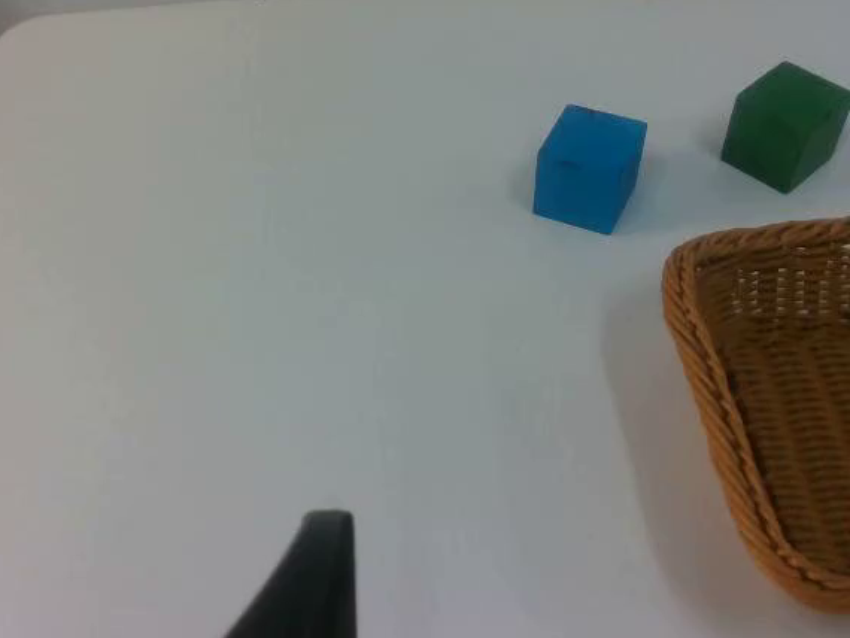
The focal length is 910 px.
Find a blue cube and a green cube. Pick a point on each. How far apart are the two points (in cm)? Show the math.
Blue cube: pixel (589, 167), depth ≈ 51.7 cm
Green cube: pixel (783, 127), depth ≈ 53.0 cm
Difference in the image plane ≈ 11.6 cm
Depth difference = 53.0 − 51.7 = 1.3 cm
Total distance = √(difference in the image plane² + depth difference²) = √(11.6² + 1.3²) = 11.7 cm
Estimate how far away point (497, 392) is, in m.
0.479
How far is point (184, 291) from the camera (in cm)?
54.6
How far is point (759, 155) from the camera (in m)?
0.554
